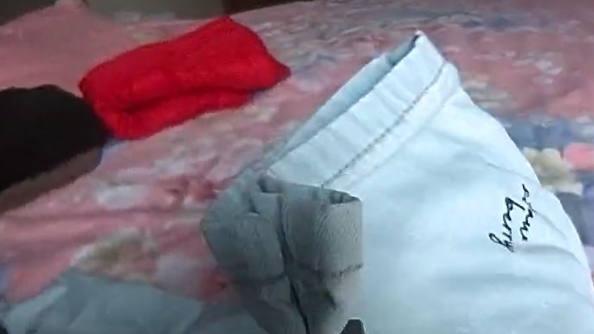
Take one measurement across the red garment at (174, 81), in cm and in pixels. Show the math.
Real size ≈ 22.0 cm
Edges: (95, 110), (266, 48)
Size in pixels = √((266 - 95)² + (110 - 48)²) = 182 px
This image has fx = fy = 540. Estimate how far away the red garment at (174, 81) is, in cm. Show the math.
Distance from the camera = focal length · real size / size in pixels = 540 · 22.0 / 182 = 65.3 cm
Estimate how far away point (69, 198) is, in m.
0.501
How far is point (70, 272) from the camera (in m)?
0.374
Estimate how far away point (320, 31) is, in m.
0.989
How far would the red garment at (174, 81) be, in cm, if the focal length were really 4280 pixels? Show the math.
Distance from the camera = focal length · real size / size in pixels = 4280 · 22.0 / 182 = 517.4 cm
